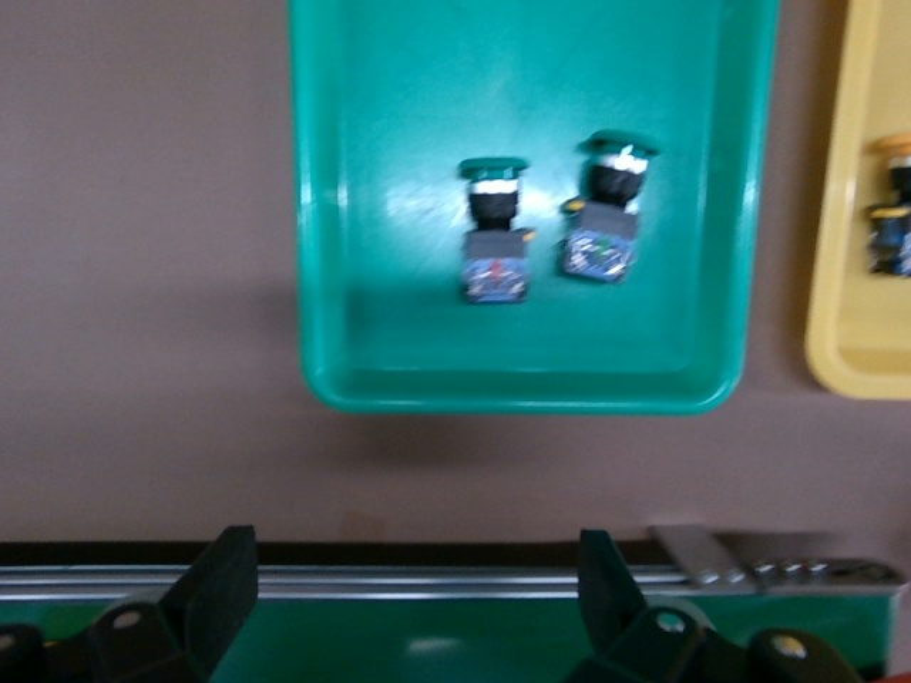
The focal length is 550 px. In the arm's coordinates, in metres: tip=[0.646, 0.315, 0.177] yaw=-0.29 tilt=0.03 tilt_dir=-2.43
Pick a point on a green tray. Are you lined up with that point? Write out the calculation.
Green tray: at (409, 88)
Where the gripper would land: (441, 410)
Offset right in the image ≈ -0.016 m
Offset up in the image ≈ 0.183 m
Image right, in the arm's axes = (cos(yaw), sin(yaw)) = (cos(-0.29), sin(-0.29)) = (0.958, -0.286)
Image up, in the arm's axes = (-sin(yaw), cos(yaw)) = (0.286, 0.958)
Move = offset right · image right + offset up · image up = -0.016 · (0.958, -0.286) + 0.183 · (0.286, 0.958) = (0.037, 0.180) m
New position = tip + move = (0.646, 0.315) + (0.037, 0.180) = (0.683, 0.495) m
Distance to move = √(0.037² + 0.180²) = 0.184 m
Lined up (within 0.02 m)? 0.184 ≥ 0.02, so no
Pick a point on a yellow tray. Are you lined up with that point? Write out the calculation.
Yellow tray: at (859, 333)
Where the gripper would land: (441, 410)
Offset right in the image ≈ 0.256 m
Offset up in the image ≈ 0.038 m
Image right, in the arm's axes = (cos(yaw), sin(yaw)) = (cos(-0.29), sin(-0.29)) = (0.958, -0.286)
Image up, in the arm's axes = (-sin(yaw), cos(yaw)) = (0.286, 0.958)
Move = offset right · image right + offset up · image up = 0.256 · (0.958, -0.286) + 0.038 · (0.286, 0.958) = (0.256, -0.037) m
New position = tip + move = (0.646, 0.315) + (0.256, -0.037) = (0.902, 0.278) m
Distance to move = √(0.256² + (-0.037)²) = 0.259 m
Lined up (within 0.02 m)? 0.259 ≥ 0.02, so no
